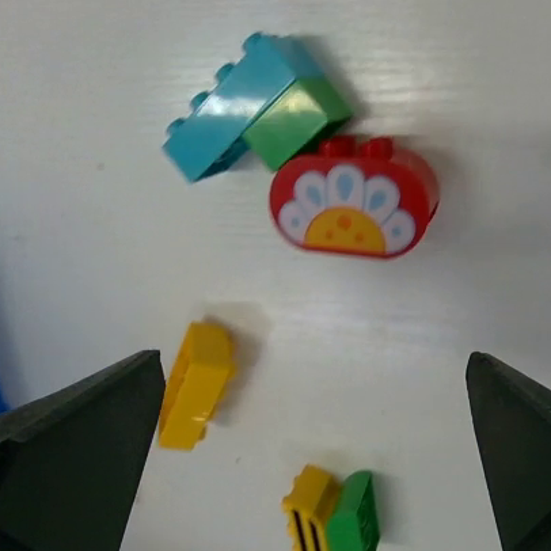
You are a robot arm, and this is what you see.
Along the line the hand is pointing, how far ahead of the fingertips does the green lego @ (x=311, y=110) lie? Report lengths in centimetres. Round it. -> 9 cm
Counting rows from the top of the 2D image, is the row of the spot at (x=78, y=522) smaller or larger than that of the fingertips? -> larger
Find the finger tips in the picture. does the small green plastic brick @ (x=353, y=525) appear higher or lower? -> lower
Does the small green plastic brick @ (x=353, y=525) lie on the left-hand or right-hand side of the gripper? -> right
